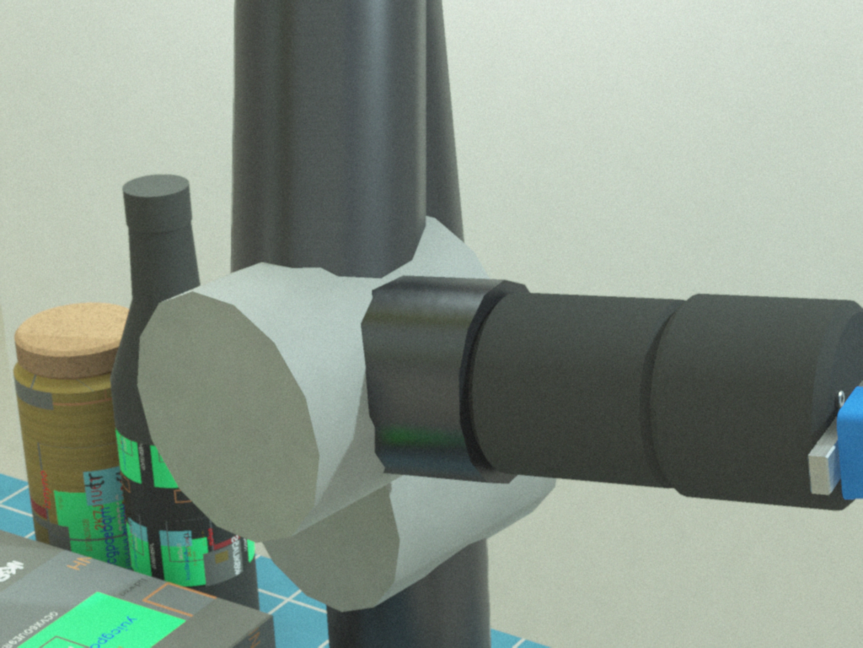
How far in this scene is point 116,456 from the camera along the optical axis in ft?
3.319

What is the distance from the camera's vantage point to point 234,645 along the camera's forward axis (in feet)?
3.000

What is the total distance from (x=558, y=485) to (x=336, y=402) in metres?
0.587

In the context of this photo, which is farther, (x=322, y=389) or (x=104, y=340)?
(x=104, y=340)

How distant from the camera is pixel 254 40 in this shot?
0.722m

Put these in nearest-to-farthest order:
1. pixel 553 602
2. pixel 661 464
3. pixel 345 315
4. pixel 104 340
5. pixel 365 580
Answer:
pixel 661 464, pixel 345 315, pixel 365 580, pixel 104 340, pixel 553 602

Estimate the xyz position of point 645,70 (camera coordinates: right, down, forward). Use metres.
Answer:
(0.113, -0.134, 1.112)

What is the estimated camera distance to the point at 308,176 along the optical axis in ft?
2.316

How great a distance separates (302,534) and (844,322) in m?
0.278

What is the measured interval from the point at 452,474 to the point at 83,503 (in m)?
0.371

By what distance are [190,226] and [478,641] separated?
0.763 feet

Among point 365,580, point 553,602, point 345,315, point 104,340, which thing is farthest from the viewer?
point 553,602

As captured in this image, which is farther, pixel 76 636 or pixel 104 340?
pixel 104 340

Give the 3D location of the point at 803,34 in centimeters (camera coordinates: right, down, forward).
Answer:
(18.7, -14.5, 105.2)

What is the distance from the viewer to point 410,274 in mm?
712

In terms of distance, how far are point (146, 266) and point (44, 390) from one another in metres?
0.096

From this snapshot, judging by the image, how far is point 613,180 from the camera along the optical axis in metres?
1.148

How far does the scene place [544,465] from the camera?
0.672 m

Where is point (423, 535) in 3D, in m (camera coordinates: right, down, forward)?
(-0.003, 0.080, 0.799)

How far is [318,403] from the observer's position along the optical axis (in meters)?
0.670

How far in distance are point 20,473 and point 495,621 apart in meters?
1.616

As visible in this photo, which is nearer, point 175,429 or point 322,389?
point 322,389

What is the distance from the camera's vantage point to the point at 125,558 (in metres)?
1.033
